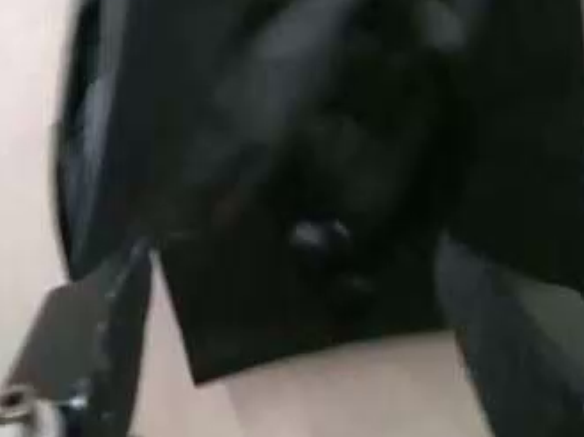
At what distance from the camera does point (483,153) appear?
37.2 cm
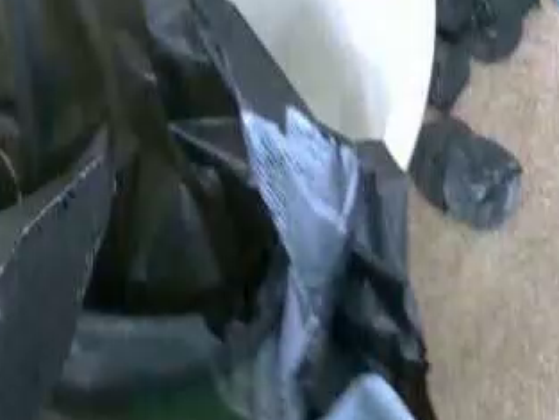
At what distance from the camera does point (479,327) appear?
46.1 cm
